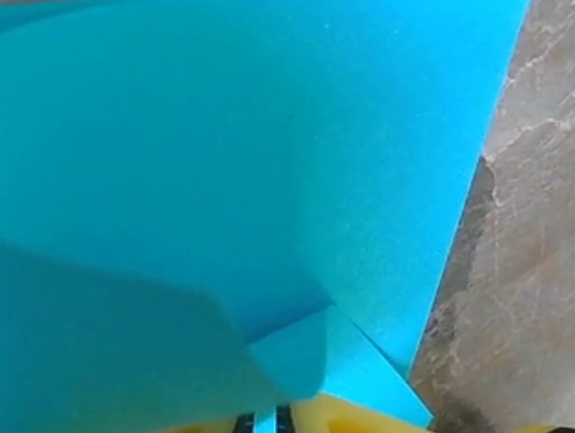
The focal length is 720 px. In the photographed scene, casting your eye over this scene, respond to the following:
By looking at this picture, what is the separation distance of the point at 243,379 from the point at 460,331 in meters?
0.05

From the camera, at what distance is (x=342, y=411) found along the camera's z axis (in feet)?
0.28

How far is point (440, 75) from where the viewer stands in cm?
7.9

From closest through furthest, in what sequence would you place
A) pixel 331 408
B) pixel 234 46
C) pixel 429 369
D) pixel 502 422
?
pixel 234 46 < pixel 331 408 < pixel 429 369 < pixel 502 422

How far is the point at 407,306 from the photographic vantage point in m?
0.10

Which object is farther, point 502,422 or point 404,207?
point 502,422

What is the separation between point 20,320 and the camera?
0.209 feet

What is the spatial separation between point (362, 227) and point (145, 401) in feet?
0.10

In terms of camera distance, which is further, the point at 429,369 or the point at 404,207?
the point at 429,369

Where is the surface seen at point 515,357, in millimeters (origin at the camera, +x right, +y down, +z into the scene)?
(45, 27, 146)

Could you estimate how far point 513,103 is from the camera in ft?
0.32

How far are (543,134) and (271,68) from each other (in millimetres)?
58

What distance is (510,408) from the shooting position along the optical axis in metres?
0.16

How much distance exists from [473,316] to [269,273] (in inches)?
2.18

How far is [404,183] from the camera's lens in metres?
0.09

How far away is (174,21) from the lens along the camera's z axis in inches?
2.25

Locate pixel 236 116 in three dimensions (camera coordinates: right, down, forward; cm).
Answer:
(-0.5, -0.9, 6.6)

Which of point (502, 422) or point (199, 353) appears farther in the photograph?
point (502, 422)

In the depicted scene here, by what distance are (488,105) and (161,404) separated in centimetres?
5.1

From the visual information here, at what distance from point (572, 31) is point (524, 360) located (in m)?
0.07

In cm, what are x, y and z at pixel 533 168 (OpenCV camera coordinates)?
(3.8, -0.7, 11.1)

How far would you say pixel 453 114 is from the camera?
8.4 centimetres

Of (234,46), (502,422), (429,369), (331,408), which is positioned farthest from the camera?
(502,422)
